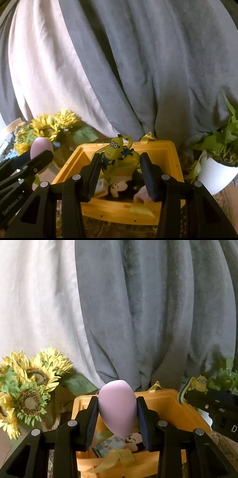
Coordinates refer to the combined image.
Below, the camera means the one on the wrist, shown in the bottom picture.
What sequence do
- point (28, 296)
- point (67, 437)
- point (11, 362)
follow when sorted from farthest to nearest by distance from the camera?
point (28, 296) > point (11, 362) > point (67, 437)

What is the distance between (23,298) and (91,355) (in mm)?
313

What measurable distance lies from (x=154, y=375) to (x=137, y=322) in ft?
0.605

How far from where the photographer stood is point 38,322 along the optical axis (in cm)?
31.3

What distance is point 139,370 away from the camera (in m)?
0.406

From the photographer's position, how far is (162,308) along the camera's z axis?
1.144 ft

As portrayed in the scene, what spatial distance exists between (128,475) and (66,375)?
309mm

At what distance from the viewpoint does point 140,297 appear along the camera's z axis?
0.305 meters

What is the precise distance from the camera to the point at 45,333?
0.323 meters

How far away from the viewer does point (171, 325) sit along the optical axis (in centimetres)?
32.8

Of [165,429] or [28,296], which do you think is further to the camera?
[28,296]

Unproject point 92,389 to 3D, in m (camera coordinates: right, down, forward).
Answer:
(-0.074, 0.086, 0.340)

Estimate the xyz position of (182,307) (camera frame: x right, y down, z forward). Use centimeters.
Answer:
(17.0, -14.1, 28.8)

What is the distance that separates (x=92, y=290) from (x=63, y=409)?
41.5 cm

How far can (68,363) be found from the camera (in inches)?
11.09

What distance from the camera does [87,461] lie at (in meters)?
0.139

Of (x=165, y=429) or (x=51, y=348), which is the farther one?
(x=51, y=348)
